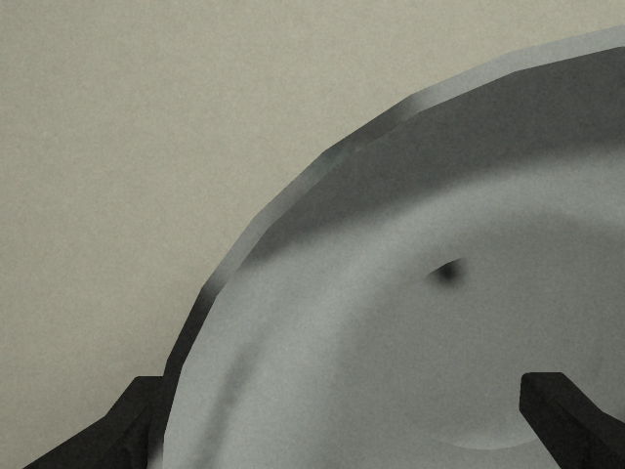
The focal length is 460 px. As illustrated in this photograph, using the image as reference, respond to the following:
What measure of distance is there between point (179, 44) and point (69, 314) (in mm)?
99

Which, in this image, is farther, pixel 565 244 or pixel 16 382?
pixel 16 382

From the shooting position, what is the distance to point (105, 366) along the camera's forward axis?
0.166 metres

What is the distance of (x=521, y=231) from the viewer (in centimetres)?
14.2

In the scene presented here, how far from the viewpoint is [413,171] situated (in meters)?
0.116

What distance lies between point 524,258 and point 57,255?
0.155 metres

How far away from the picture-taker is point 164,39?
0.457 feet

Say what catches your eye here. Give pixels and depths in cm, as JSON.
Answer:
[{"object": "bowl", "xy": [420, 282], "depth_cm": 15.0}]

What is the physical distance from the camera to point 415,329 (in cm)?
15.4

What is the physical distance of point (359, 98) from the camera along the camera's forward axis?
5.55 inches

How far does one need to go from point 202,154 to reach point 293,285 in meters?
0.055

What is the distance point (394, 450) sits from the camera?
161mm

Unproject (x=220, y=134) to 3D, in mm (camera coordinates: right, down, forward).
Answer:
(-29, -32, 145)

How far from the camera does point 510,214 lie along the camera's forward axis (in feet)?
0.459

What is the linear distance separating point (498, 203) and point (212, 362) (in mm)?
93

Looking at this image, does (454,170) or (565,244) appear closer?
(454,170)

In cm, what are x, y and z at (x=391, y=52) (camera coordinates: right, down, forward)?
(2.4, -5.4, 13.7)

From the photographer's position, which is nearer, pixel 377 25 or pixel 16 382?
pixel 377 25
